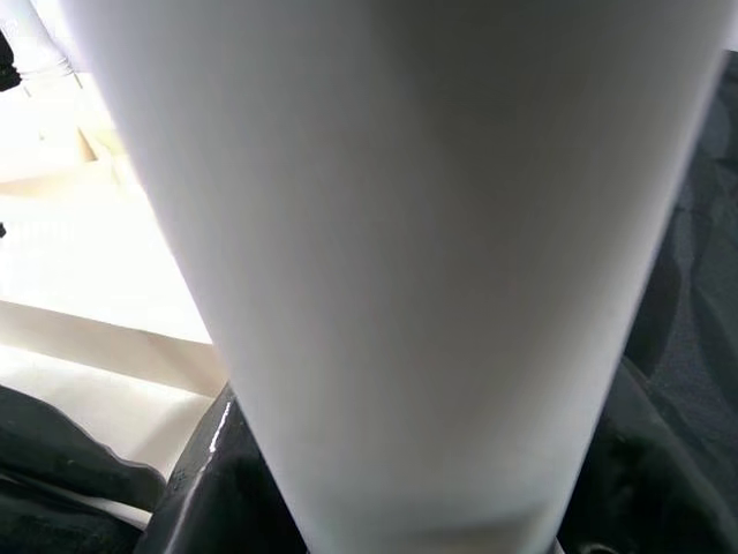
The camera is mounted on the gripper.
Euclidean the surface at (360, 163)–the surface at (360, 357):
1 in.
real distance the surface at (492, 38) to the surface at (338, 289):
1 in.
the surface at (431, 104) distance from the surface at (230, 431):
2 in.
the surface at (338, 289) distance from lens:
2 in.
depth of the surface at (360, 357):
2 in.
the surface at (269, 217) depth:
2 in.
